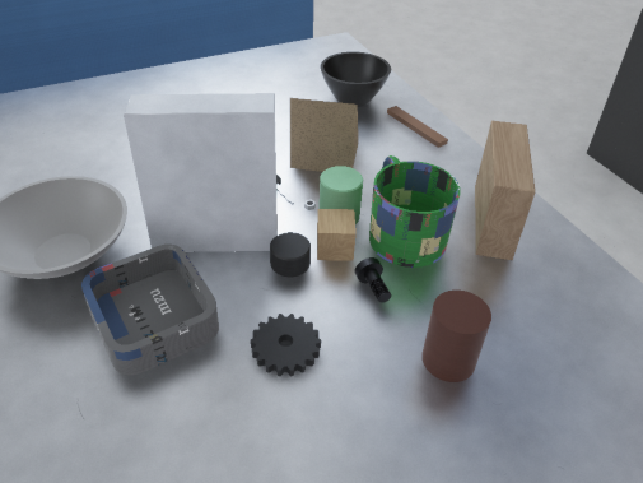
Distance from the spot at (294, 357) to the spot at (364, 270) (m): 0.098
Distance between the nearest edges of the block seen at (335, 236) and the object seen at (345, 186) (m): 0.008
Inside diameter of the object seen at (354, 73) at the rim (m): 0.077
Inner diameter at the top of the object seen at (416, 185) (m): 0.068
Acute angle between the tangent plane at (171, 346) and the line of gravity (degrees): 0
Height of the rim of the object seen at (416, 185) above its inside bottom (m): 0.060
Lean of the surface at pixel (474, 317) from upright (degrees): 90
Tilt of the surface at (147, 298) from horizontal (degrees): 0
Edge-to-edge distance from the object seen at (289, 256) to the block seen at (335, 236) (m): 0.006
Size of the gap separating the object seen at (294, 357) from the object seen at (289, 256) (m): 0.045
